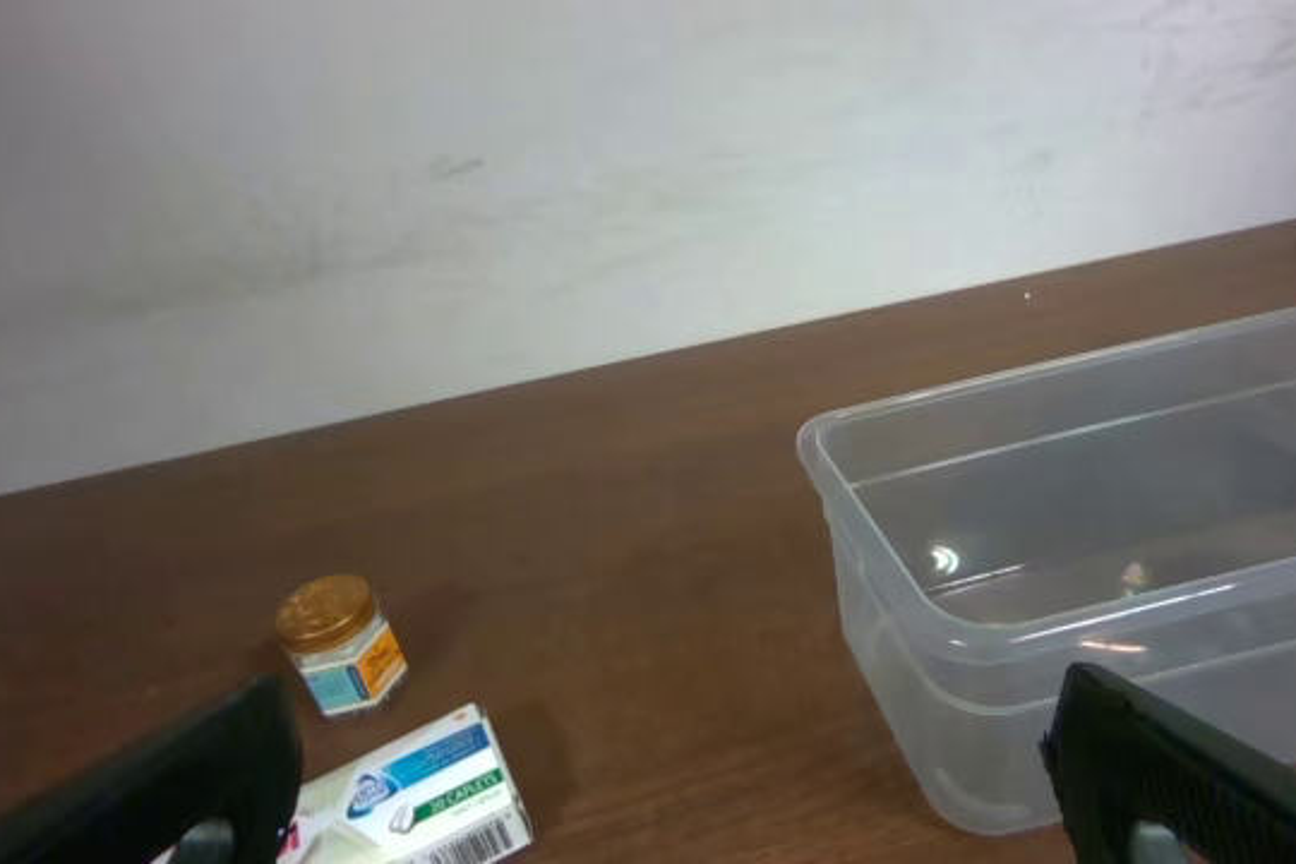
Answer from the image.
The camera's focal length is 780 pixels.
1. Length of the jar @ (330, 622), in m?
approx. 0.058 m
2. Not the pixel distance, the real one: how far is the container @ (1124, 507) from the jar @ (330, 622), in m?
approx. 0.344 m
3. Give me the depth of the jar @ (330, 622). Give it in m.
approx. 0.315 m
